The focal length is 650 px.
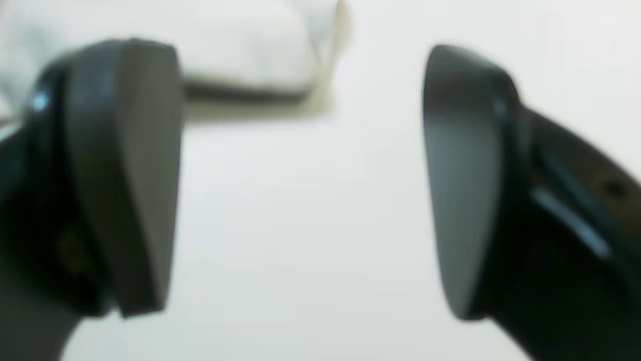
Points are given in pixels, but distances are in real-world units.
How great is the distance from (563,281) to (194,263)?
0.167 meters

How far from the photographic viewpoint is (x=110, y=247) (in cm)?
8.5

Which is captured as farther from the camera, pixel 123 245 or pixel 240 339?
pixel 240 339

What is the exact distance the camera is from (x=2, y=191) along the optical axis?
0.254 ft

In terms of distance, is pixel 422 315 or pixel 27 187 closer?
pixel 27 187

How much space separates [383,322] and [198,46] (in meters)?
0.123

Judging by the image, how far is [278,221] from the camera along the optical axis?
23.2 centimetres

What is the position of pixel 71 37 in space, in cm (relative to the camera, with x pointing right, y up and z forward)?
(-9.7, 5.6, 24.6)

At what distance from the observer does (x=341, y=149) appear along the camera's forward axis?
23.9 cm

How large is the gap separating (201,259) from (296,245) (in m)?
0.034

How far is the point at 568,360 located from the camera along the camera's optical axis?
0.080m

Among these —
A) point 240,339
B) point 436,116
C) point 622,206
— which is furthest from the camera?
point 240,339

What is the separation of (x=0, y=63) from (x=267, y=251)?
5.00 inches

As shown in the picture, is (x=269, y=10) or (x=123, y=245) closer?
(x=123, y=245)

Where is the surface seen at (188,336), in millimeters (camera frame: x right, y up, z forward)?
(-45, -53, 222)

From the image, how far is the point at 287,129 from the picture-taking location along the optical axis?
0.242 m

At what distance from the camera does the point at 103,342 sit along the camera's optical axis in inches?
8.72

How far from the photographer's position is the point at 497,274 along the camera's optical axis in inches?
3.49

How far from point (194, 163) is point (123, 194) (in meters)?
0.157

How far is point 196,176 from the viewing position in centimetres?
23.6

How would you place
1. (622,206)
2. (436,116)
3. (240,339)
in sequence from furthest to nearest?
(240,339)
(436,116)
(622,206)

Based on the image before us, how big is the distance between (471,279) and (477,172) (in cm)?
1.5

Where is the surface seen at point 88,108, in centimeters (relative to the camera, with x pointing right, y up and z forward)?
(-2.9, 0.9, 7.9)
